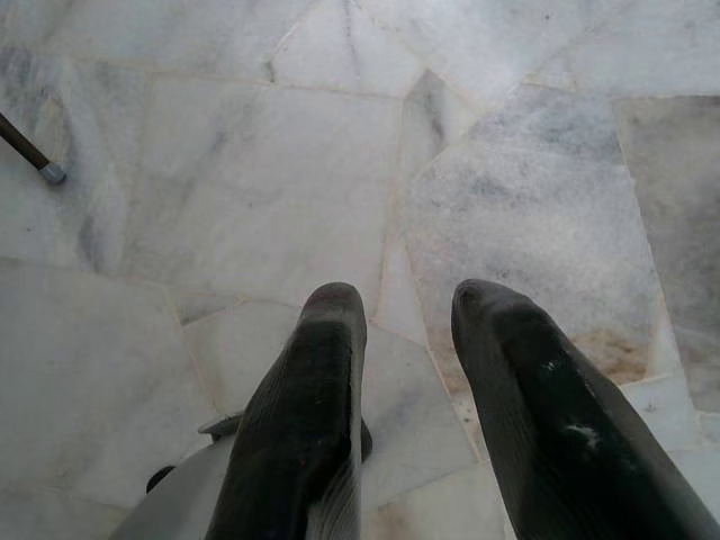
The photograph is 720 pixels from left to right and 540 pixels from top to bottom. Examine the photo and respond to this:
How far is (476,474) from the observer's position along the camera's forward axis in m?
0.636

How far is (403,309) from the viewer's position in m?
0.652

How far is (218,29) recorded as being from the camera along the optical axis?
27.51 inches

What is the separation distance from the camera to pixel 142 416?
0.677 meters

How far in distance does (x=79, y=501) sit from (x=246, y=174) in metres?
0.554

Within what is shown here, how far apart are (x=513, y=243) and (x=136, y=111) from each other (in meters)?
0.608

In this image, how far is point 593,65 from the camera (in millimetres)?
651

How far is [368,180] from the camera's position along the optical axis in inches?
26.23

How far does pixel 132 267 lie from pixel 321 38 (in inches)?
17.78

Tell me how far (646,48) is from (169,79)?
0.710 meters

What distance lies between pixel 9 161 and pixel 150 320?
348 mm

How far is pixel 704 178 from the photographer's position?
2.082ft

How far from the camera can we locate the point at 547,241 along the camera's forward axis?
644 mm

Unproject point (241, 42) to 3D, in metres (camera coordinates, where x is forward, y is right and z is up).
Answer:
(0.694, -0.185, 0.344)

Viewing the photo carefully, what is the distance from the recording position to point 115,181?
2.298 ft

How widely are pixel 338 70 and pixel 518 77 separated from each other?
26.5cm

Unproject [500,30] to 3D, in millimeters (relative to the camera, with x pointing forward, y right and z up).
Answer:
(662, 204, 345)

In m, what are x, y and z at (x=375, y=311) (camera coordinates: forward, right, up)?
(0.656, 0.020, -0.066)
